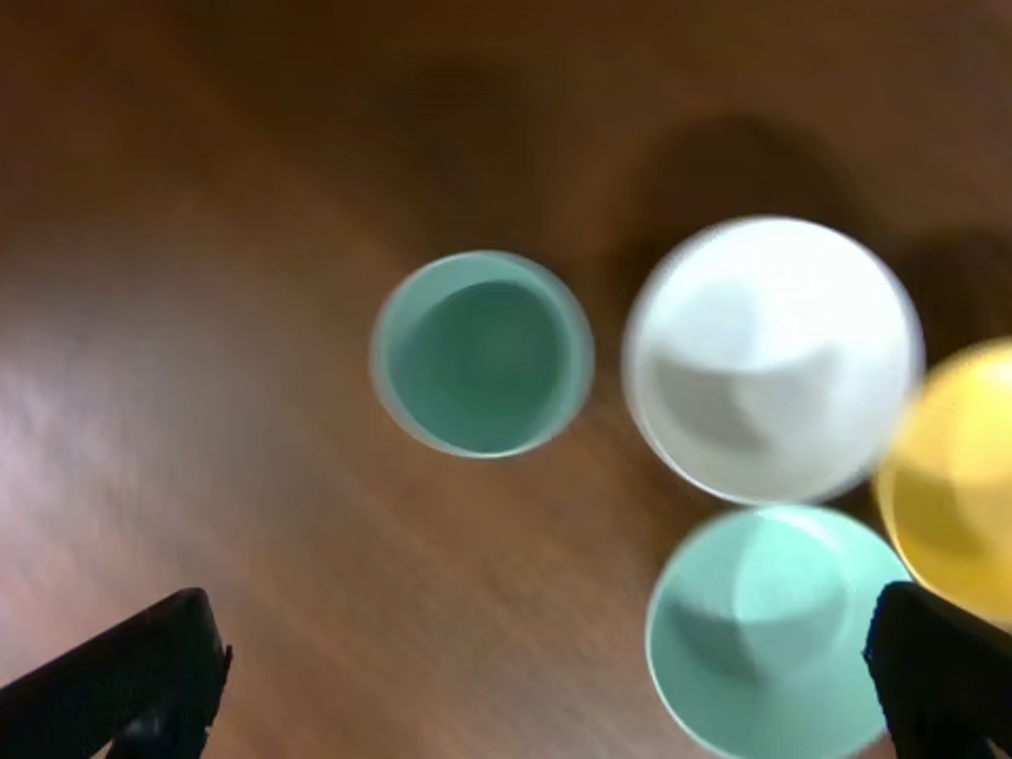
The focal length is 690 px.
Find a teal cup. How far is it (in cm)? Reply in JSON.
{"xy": [482, 343], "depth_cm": 33.6}
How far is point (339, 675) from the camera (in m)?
0.35
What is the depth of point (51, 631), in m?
0.36
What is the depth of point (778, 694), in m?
0.33
